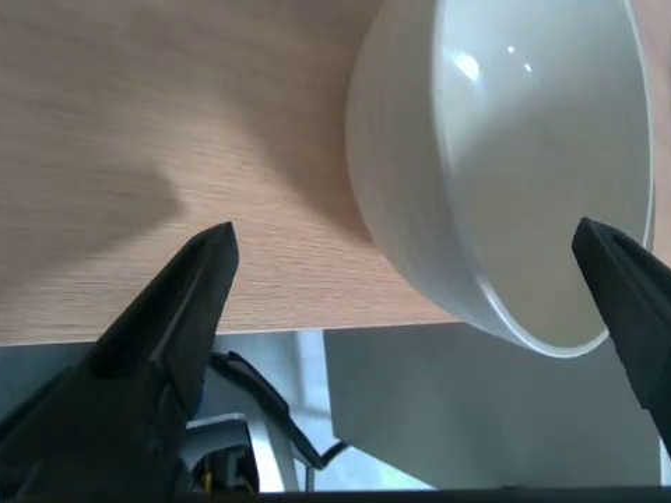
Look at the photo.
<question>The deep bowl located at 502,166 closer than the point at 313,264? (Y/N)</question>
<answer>N</answer>
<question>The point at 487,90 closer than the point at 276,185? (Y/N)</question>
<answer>N</answer>
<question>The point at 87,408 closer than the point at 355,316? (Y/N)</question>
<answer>Y</answer>
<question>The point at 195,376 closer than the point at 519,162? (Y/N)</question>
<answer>Y</answer>
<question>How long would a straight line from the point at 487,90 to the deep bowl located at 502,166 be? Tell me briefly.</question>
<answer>Going straight from the point at 487,90 to the deep bowl located at 502,166 covers 3.5 centimeters.</answer>
